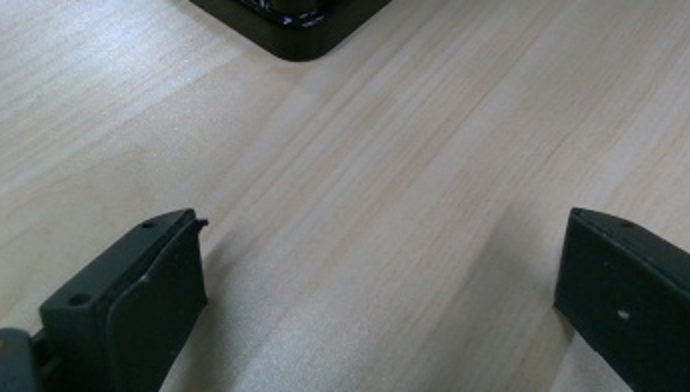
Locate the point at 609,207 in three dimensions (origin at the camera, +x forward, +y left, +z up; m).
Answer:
(0.115, -0.069, -0.003)

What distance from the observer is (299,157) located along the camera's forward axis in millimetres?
120

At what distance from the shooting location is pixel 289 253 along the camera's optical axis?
0.11 meters

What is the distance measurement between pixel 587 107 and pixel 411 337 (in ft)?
0.29

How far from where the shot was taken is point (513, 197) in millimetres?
115

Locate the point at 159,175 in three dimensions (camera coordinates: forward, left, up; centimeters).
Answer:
(11.7, 5.0, 0.6)

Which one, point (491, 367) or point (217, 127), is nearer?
point (491, 367)

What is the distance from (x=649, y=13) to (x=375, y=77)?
102 millimetres

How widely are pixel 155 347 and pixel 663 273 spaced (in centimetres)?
8.0

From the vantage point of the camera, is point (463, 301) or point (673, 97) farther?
point (673, 97)

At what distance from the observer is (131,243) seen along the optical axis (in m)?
0.07

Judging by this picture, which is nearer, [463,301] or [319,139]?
[463,301]

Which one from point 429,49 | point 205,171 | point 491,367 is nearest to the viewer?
point 491,367

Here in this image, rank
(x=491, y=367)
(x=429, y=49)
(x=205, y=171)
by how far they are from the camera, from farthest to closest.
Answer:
1. (x=429, y=49)
2. (x=205, y=171)
3. (x=491, y=367)

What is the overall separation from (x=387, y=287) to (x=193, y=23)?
0.11 m

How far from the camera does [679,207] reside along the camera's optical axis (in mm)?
115

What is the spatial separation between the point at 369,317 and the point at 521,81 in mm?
88

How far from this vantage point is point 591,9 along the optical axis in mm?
153

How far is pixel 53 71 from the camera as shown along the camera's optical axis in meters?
0.13

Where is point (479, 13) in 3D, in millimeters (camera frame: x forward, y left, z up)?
(151, -46, 63)

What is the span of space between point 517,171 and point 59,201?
123 millimetres

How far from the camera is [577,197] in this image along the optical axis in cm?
11.6

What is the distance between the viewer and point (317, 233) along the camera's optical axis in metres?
0.11
